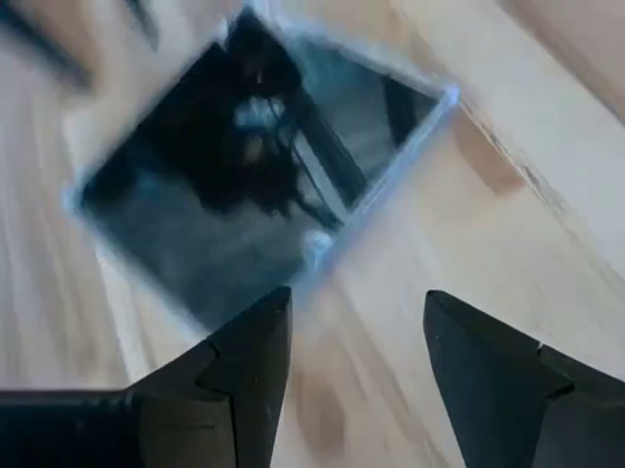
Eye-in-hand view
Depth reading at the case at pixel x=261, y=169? 20 cm.
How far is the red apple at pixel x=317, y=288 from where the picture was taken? Not in frame.
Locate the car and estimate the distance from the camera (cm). Car not found.
